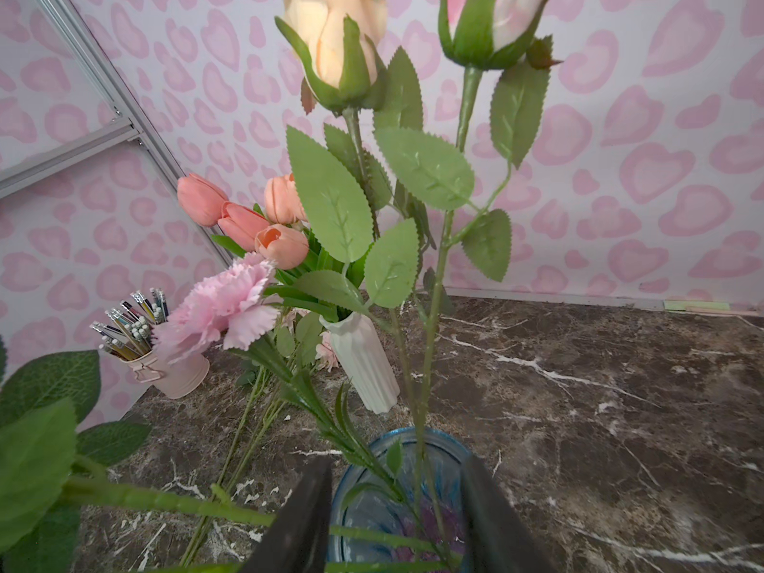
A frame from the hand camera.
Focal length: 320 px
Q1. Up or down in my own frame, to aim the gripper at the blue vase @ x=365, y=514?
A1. Down.

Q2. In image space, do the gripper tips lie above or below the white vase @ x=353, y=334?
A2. Below.

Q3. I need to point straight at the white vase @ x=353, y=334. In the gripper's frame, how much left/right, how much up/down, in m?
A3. 0.050 m to the left and 0.131 m down.

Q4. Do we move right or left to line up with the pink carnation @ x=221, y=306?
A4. Left.

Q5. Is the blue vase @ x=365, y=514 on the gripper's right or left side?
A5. Left.

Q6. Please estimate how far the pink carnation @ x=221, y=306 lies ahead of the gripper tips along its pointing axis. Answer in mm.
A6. 72 mm.

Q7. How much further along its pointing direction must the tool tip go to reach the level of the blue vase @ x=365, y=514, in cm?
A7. 6.0 cm.

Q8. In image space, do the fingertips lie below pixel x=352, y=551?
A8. No.

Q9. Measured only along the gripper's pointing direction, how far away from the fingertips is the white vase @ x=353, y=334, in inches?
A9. 10.3 in.

